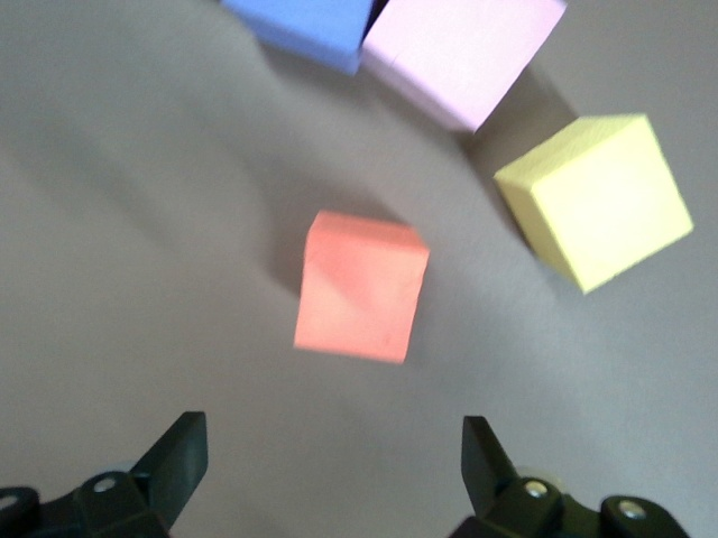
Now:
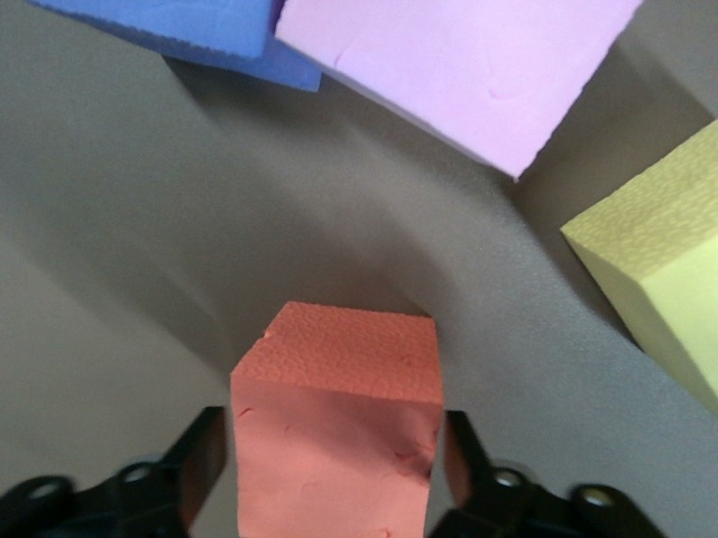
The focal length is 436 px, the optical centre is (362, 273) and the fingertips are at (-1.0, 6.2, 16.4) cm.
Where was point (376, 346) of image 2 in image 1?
[382, 232]
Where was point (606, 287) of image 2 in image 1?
[515, 209]
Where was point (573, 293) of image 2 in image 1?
[498, 216]
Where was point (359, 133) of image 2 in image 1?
[379, 105]
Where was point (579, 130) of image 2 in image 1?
[507, 116]
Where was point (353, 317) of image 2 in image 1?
[365, 221]
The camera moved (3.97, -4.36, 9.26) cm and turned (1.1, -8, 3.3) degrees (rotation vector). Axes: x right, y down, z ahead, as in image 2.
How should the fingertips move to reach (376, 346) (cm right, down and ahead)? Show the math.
In image 1: (382, 232)
Lens distortion: small
With the camera's turn undone = (382, 232) rotated by (-1.1, 8, -3.3) degrees = (441, 237)
Disparity in y = 237 - 346 = -109 px
Pixels from centre = 237 - 273 = -36 px
Depth = (focal length * move down - pixels from centre * move ahead) / disparity = (436 * (-4.36) - (-36) * 9.26) / (-109) = (-1900.96 - (-333.36)) / (-109) = -1567.6 / (-109) = 14.4 cm
Right of the camera = (x - centre x) * depth / focal length = (376 - 362) * 14.4 / 436 = 0.5 cm
Down from the camera = (y - centre y) * depth / focal length = (346 - 273) * 14.4 / 436 = 2.4 cm
Offset = (right, down, depth) - fingertips = (0.5, 2.4, 14.4) - (-1.0, 6.2, 16.4) = (1.5, -3.8, -2.0) cm
Would closing now pinch that exact spot? no
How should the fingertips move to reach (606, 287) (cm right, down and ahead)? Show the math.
In image 1: (515, 209)
Lens distortion: small
With the camera's turn undone = (515, 209) rotated by (-1.1, 8, -3.3) degrees = (583, 203)
Disparity in y = 203 - 287 = -84 px
Pixels from centre = 203 - 273 = -70 px
Depth = (focal length * move down - pixels from centre * move ahead) / disparity = (436 * (-4.36) - (-70) * 9.26) / (-84) = (-1900.96 - (-648.2)) / (-84) = -1252.76 / (-84) = 14.9 cm
Right of the camera = (x - centre x) * depth / focal length = (606 - 362) * 14.9 / 436 = 8.3 cm
Down from the camera = (y - centre y) * depth / focal length = (287 - 273) * 14.9 / 436 = 0.5 cm
Offset = (right, down, depth) - fingertips = (8.3, 0.5, 14.9) - (-1.0, 6.2, 16.4) = (9.3, -5.7, -1.5) cm
Would closing now pinch that exact spot? no
